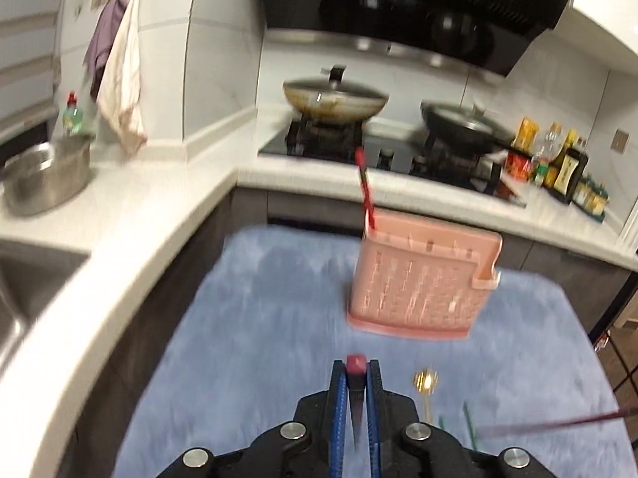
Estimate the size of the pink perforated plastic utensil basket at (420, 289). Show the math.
Physical size ~ 16.4 cm
Edge pixels: (415, 337), (438, 221)
Size in pixels = sqrt((438 - 415)**2 + (337 - 221)**2) = 118 px
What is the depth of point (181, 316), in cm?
52.4
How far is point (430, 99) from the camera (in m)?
1.056
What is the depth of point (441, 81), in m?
1.003
